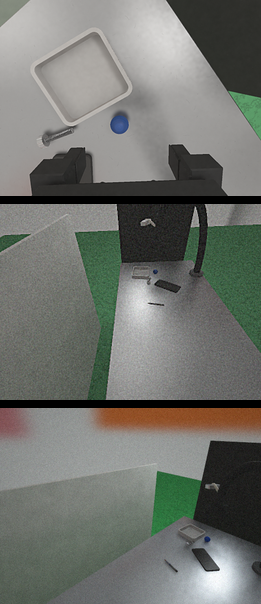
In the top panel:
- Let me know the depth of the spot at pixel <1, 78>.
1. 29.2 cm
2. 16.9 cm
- 1. 29.2 cm
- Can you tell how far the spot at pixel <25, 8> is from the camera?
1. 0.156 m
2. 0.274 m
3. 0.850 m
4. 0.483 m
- 2. 0.274 m
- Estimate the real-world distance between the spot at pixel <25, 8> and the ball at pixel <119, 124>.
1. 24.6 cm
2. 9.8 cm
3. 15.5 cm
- 1. 24.6 cm
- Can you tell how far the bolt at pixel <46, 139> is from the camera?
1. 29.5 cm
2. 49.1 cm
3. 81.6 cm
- 1. 29.5 cm
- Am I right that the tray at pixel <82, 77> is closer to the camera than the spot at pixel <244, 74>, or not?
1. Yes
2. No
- 1. Yes
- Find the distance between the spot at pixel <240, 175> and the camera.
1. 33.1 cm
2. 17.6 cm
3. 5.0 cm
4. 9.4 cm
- 1. 33.1 cm
